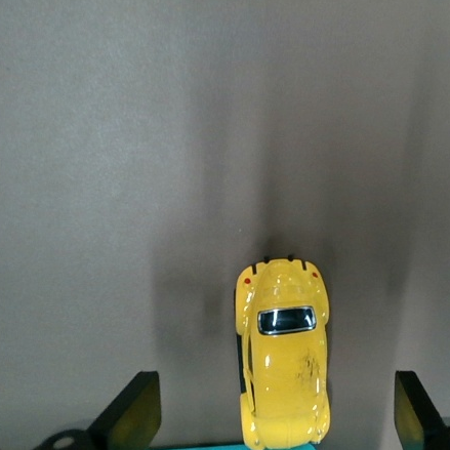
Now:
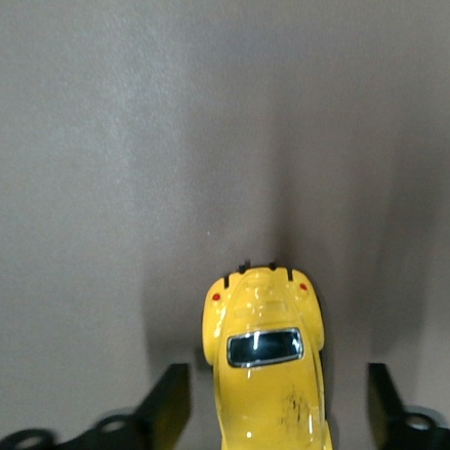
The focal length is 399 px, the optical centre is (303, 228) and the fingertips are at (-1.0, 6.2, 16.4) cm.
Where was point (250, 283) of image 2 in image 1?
[274, 271]
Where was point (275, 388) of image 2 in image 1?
[294, 351]
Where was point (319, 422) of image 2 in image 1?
[325, 377]
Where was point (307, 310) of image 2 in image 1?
[317, 293]
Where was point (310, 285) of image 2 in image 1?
[319, 274]
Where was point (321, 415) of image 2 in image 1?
[326, 371]
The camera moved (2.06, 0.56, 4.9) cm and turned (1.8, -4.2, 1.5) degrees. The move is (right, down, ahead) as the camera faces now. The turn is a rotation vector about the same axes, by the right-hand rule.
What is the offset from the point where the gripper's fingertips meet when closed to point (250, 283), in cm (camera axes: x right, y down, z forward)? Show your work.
In image 1: (274, 271)
Lens distortion: small
With the camera's turn undone = (274, 271) rotated by (-1.8, 4.2, -1.5) degrees = (305, 284)
Parallax in x = 305 - 250 = 55 px
Pixels from centre = 305 - 303 = 2 px
Depth = (focal length * move right - pixels from centre * move ahead) / parallax = (399 * 2.06 - 2 * 4.9) / 55 = (821.94 - 9.8) / 55 = 812.14 / 55 = 14.8 cm
Right of the camera = (x - centre x) * depth / focal length = (250 - 303) * 14.8 / 399 = -2.0 cm
Down from the camera = (y - centre y) * depth / focal length = (283 - 228) * 14.8 / 399 = 2.0 cm
Offset = (right, down, depth) - fingertips = (-2.0, 2.0, 14.8) - (-1.0, 6.2, 16.4) = (-1.0, -4.2, -1.6) cm
Between the fingers? no
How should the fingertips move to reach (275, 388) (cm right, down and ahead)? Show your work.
In image 1: (294, 351)
Lens distortion: small
With the camera's turn undone = (294, 351) rotated by (-1.8, 4.2, -1.5) degrees = (327, 365)
Parallax in x = 327 - 275 = 52 px
Pixels from centre = 327 - 303 = 24 px
Depth = (focal length * move right - pixels from centre * move ahead) / parallax = (399 * 2.06 - 24 * 4.9) / 52 = (821.94 - 117.6) / 52 = 704.34 / 52 = 13.5 cm
Right of the camera = (x - centre x) * depth / focal length = (275 - 303) * 13.5 / 399 = -0.9 cm
Down from the camera = (y - centre y) * depth / focal length = (388 - 228) * 13.5 / 399 = 5.4 cm
Offset = (right, down, depth) - fingertips = (-0.9, 5.4, 13.5) - (-1.0, 6.2, 16.4) = (0.1, -0.8, -2.9) cm
Between the fingers? maybe
